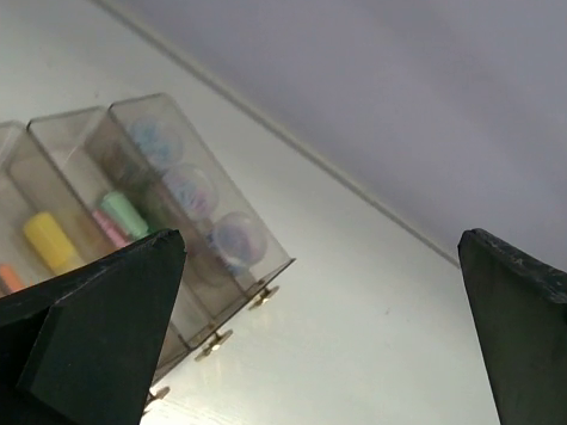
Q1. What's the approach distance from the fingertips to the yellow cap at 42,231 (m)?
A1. 0.127m.

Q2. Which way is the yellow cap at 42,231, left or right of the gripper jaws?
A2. Left.

